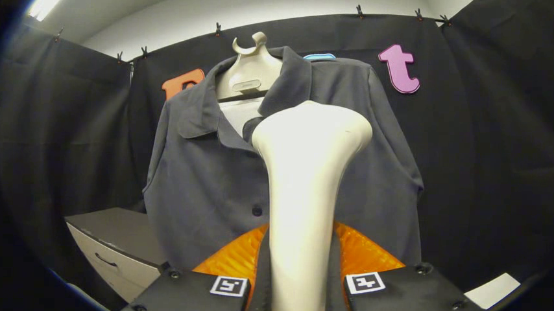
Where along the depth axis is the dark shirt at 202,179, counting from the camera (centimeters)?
34.6 centimeters
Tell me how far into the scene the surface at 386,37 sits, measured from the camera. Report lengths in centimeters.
85.2 centimeters
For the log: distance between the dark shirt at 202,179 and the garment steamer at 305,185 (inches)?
10.7 inches
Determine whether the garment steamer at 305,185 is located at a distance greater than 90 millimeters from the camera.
Yep
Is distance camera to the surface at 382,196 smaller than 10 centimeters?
Nope
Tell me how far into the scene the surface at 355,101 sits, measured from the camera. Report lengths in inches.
12.2 inches
